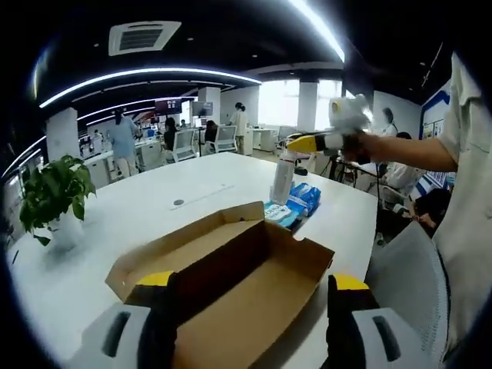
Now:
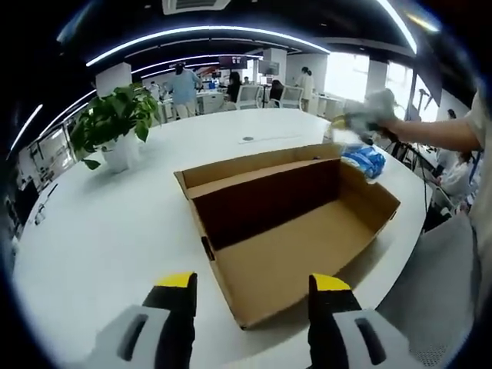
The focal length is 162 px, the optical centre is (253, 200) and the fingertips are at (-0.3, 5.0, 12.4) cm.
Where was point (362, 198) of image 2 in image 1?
[295, 253]
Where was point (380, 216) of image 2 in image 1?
[317, 266]
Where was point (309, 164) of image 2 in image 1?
[235, 236]
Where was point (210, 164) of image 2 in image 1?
[142, 246]
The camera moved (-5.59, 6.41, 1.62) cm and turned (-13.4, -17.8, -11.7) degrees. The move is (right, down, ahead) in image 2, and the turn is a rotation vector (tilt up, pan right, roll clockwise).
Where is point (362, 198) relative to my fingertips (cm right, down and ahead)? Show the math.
Same point in image 1: (295, 253)
Lens distortion: too large to triangulate
Depth by eye ≈ 26.5 cm
Right of the camera ≈ 21.2 cm
Down from the camera ≈ -0.3 cm
From the fingertips = (right, down, depth) - fingertips = (21.2, -0.3, 26.5) - (-0.3, 5.0, 12.4) = (21.5, -5.3, 14.1) cm
Would closing now pinch that exact spot? no
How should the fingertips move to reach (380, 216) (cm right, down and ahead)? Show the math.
Same point in image 1: (317, 266)
Lens distortion: too large to triangulate
Depth by eye ≈ 23.4 cm
Right of the camera ≈ 23.6 cm
Down from the camera ≈ 3.0 cm
From the fingertips = (right, down, depth) - fingertips = (23.6, 3.0, 23.4) - (-0.3, 5.0, 12.4) = (23.9, -2.0, 11.0) cm
Would closing now pinch that exact spot? no
